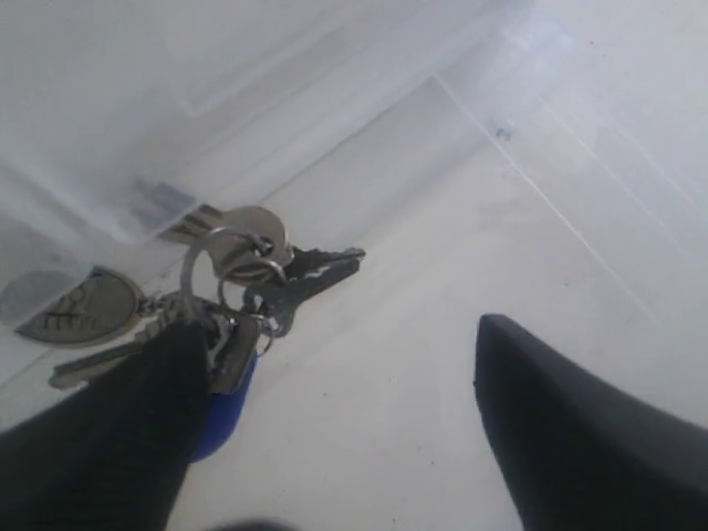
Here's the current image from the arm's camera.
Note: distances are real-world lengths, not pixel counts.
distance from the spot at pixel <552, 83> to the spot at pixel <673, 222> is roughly 4 inches
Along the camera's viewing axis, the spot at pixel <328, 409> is 9 inches out.
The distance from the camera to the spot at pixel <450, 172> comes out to 10 inches.
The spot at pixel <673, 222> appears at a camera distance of 10 inches.
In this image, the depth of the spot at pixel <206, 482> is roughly 9 inches.
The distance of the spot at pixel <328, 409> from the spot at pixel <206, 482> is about 2 inches.
